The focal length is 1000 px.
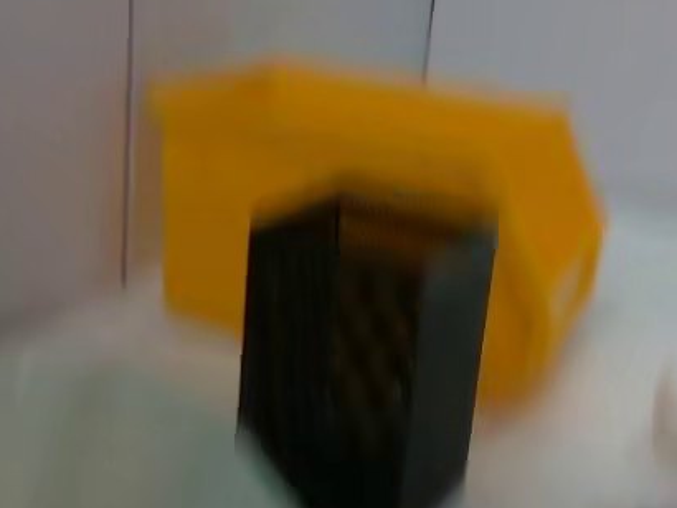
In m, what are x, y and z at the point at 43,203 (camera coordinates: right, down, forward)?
(-0.154, -0.026, 0.518)

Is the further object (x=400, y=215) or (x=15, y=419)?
(x=400, y=215)

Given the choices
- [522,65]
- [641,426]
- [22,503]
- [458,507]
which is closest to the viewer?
[22,503]

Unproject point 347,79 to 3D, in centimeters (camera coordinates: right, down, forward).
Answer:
(0.5, -10.5, 60.3)

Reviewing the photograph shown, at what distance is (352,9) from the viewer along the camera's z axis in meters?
0.761

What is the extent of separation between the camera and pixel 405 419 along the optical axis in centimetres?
35.2

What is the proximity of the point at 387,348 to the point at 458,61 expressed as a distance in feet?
1.906

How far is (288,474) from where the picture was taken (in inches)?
15.01

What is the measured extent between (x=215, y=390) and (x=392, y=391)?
0.152 metres

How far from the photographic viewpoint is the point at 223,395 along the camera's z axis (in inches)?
18.83

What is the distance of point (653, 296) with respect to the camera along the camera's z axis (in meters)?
0.662

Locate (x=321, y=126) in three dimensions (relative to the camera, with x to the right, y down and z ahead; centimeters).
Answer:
(-0.8, -6.1, 47.7)

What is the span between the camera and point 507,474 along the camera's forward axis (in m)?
0.441

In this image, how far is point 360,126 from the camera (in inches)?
23.81

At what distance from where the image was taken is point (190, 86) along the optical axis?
0.548 m

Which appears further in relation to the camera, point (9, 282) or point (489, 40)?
point (489, 40)

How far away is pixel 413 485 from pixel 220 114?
0.218 meters

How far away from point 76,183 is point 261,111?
0.430 ft

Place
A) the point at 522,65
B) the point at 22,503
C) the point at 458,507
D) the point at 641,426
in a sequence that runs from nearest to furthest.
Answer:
the point at 22,503
the point at 458,507
the point at 641,426
the point at 522,65

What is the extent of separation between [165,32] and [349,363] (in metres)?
0.291

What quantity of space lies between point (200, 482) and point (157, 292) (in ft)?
0.896

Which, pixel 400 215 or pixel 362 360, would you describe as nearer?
pixel 362 360

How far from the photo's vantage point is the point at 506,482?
0.435m
